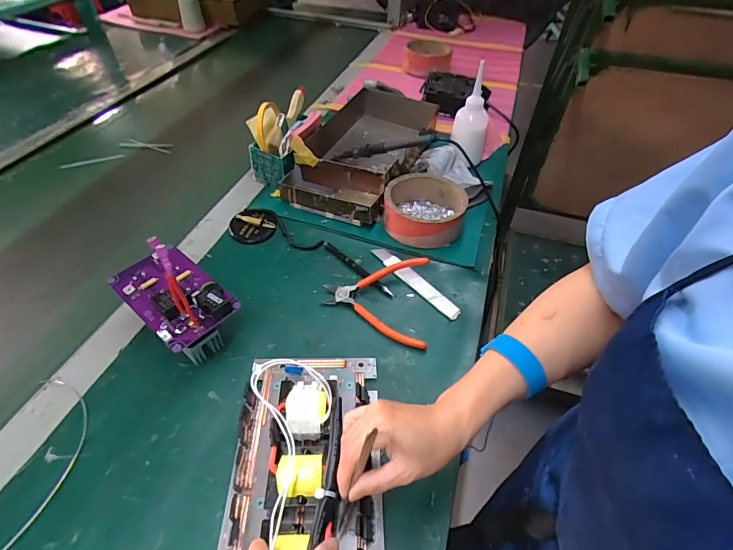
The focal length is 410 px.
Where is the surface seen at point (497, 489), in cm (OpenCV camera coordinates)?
(19.5, 32.0, 60.3)

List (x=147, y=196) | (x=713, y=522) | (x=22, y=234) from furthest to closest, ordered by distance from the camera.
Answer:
(x=147, y=196)
(x=22, y=234)
(x=713, y=522)

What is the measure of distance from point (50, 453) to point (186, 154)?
1.840 ft

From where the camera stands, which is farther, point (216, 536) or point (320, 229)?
point (320, 229)

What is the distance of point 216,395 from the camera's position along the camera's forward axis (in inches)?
17.34

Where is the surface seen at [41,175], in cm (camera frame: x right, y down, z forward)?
(-56.0, -17.1, 69.9)

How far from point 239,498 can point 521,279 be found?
1.16 meters

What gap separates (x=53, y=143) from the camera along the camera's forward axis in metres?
0.77

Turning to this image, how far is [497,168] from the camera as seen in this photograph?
781 mm

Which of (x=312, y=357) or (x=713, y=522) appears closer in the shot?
(x=713, y=522)

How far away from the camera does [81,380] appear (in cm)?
43.9

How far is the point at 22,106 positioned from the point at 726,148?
45.48 inches

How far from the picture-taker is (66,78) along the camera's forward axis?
998 millimetres

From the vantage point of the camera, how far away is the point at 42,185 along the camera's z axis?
0.68 m

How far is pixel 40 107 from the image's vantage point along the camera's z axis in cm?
86.0

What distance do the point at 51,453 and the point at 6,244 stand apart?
36.6 centimetres

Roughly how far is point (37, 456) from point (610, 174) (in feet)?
4.54

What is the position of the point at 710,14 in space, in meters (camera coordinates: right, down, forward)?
(0.746, -0.565, 0.878)

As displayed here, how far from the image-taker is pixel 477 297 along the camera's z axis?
1.793ft

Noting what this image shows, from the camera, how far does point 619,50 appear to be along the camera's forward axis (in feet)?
3.14

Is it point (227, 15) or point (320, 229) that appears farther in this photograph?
point (227, 15)

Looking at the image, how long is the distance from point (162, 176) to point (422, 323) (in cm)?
56.6

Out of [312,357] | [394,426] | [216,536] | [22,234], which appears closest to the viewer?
[394,426]
